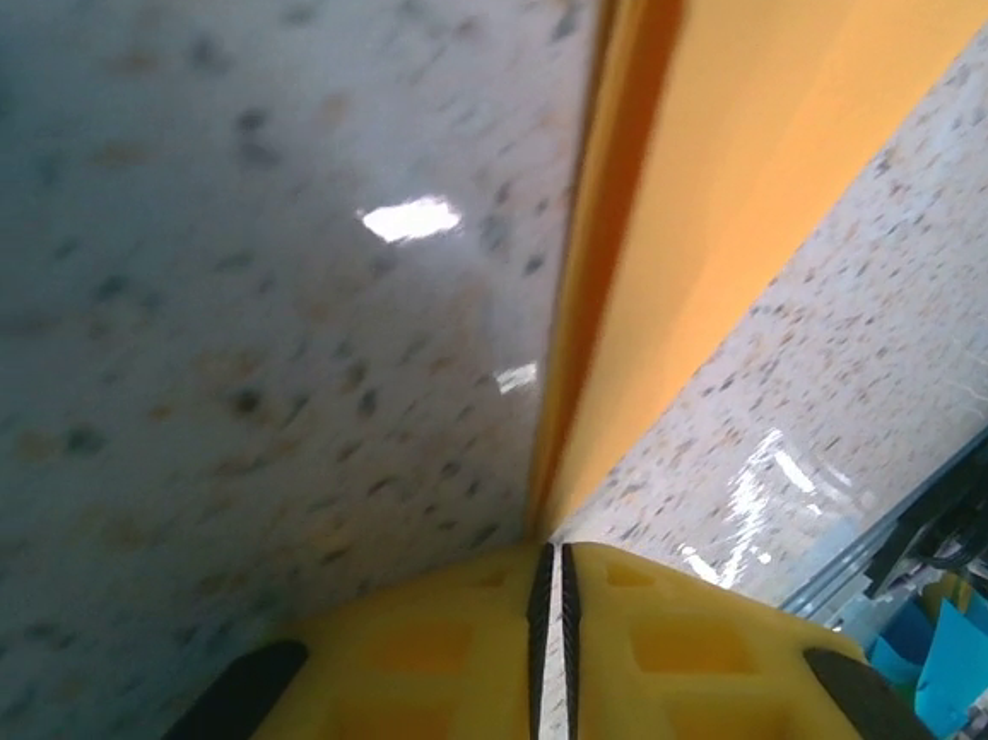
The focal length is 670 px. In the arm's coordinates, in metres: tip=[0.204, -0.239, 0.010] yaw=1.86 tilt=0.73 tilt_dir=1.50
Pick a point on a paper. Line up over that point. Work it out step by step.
Paper: at (773, 48)
Spot straight below the gripper: (552, 573)
Gap right in the picture ≈ 0.031 m
Gap up in the picture ≈ 0.064 m
Picture right, in the arm's axes = (cos(yaw), sin(yaw)) = (cos(1.86), sin(1.86)) = (-0.285, 0.958)
Picture up, in the arm's axes = (-sin(yaw), cos(yaw)) = (-0.958, -0.285)
Move = gap right × picture right + gap up × picture up = 0.031 × (-0.285, 0.958) + 0.064 × (-0.958, -0.285) = (-0.070, 0.011) m
Target = tip + move = (0.204, -0.239) + (-0.070, 0.011) = (0.134, -0.228) m
Length of the move = √((-0.070)² + 0.011²) = 0.071 m
Lined up before the move (within 0.02 m)? 0.071 ≥ 0.02, so no
